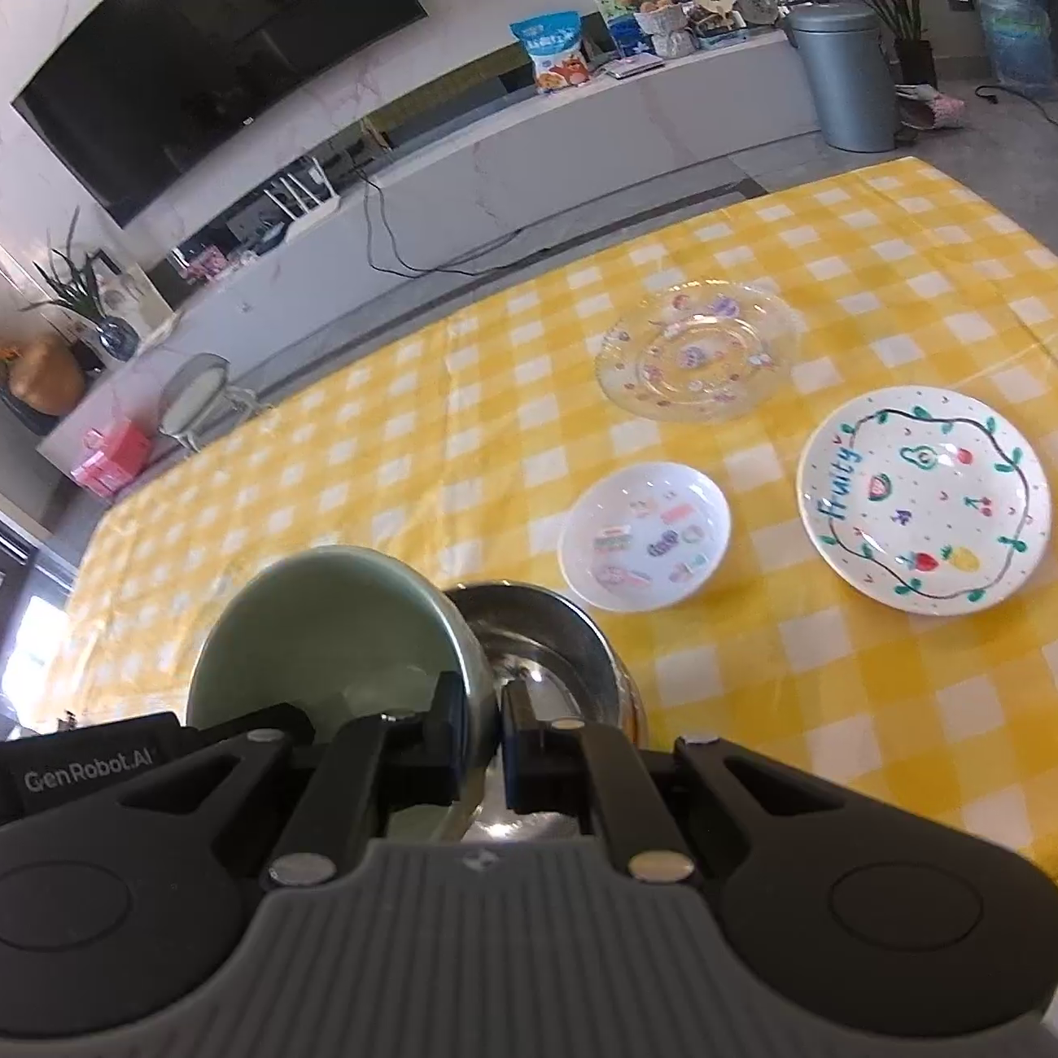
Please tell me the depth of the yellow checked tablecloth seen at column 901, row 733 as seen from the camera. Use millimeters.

Approximately 213mm

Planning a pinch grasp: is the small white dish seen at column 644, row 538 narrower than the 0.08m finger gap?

No

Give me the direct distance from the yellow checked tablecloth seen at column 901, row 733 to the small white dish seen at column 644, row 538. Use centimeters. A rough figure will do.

Approximately 18cm

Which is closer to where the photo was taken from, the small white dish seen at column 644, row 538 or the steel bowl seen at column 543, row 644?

The steel bowl

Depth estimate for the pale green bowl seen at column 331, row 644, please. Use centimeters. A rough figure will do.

Approximately 17cm

